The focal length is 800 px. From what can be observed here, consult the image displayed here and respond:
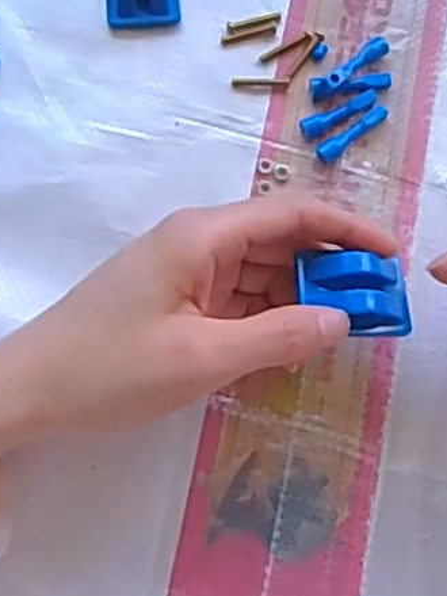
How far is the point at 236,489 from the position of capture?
13.59 inches

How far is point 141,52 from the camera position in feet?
1.183

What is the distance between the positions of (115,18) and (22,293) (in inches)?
5.13

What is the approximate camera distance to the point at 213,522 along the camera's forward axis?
34.4cm

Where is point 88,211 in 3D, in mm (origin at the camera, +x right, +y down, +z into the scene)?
(-59, -38, 352)

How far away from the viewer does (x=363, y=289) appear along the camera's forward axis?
312 mm

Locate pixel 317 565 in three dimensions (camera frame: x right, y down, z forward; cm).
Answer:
(3.8, 10.3, 34.2)

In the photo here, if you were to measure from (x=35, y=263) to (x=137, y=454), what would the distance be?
0.090m

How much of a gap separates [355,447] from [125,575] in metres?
0.104

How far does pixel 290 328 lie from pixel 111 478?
10.8 centimetres

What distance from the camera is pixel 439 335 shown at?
1.152ft

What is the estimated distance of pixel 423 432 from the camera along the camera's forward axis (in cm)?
34.7

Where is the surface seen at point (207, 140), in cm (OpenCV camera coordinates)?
(-0.7, -7.2, 35.6)

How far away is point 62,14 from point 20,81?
0.039 m

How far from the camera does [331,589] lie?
1.120 ft

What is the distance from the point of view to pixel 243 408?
0.348 m

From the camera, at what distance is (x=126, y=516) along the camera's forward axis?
13.53 inches

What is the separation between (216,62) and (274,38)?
1.18 inches
